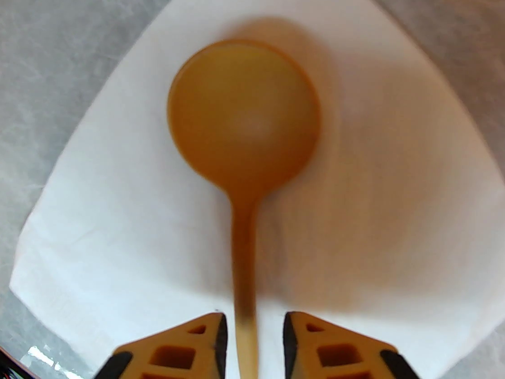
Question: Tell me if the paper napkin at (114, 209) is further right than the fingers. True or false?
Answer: False

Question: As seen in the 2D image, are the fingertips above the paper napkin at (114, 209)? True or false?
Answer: False

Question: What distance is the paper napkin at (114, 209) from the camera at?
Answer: 4.1 inches

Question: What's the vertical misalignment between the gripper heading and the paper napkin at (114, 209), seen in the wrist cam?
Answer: Up 0.9 inches

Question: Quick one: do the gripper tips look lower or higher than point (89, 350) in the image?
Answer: Higher

